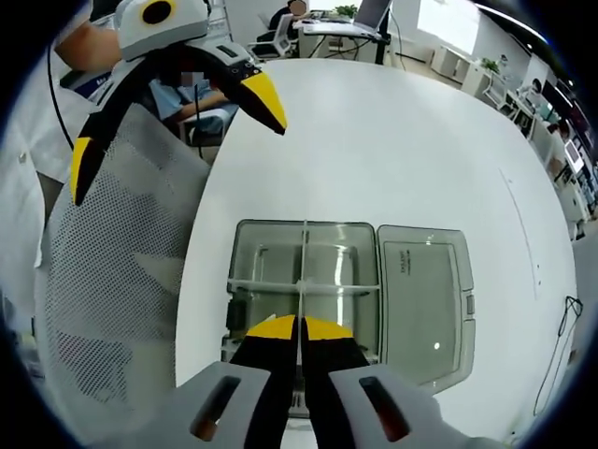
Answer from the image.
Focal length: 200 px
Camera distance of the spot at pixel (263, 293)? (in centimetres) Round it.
Approximately 18cm.

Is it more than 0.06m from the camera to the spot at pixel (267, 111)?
Yes.

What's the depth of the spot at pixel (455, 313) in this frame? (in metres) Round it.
Approximately 0.14m.

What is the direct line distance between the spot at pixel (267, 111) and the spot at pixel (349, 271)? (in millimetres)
Approximately 155mm.

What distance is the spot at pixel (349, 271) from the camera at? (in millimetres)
Approximately 185mm.

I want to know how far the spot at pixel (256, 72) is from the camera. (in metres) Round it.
Approximately 0.10m.

